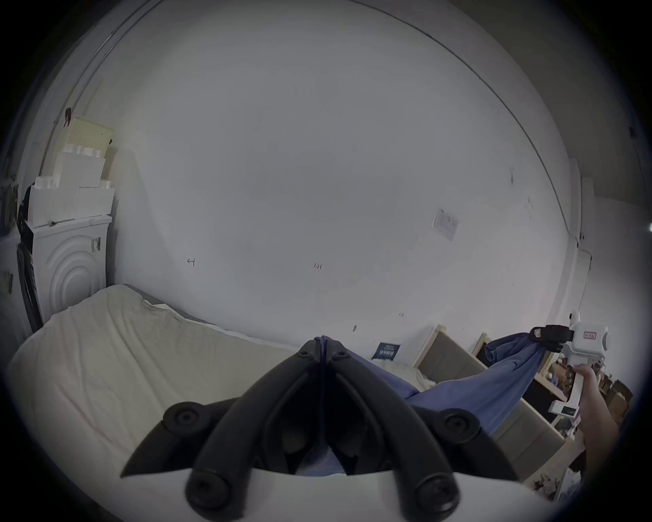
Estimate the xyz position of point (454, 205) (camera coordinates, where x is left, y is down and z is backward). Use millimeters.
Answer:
(-831, -365, -1035)

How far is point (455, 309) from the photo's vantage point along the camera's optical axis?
4.007 feet

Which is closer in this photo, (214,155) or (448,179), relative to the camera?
(214,155)

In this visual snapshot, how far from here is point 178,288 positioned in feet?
2.787

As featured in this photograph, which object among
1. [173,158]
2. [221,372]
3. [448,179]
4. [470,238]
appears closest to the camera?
[221,372]

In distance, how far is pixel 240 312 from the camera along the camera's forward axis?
0.939m

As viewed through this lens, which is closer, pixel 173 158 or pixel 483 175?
pixel 173 158

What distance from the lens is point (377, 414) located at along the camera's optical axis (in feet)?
0.162

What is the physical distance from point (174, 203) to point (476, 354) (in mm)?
2650

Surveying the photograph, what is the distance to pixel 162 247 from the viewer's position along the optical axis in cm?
79.2

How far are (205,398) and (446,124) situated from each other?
73.75 inches

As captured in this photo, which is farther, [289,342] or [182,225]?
[289,342]

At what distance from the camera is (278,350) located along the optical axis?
35.03 inches

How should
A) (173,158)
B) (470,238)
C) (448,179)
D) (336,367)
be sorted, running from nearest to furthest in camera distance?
(336,367)
(173,158)
(448,179)
(470,238)

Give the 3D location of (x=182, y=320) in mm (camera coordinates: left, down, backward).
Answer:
(693, 286, -733)

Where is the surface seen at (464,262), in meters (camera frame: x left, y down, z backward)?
(-0.977, 0.005, -1.145)

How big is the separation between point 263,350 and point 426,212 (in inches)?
45.43

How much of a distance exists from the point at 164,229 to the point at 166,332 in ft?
1.757

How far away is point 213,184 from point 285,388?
992mm

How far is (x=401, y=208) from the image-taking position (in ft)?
3.199

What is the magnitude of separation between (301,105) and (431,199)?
89.0 cm

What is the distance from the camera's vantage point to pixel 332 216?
924mm

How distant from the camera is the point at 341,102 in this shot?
0.787 m
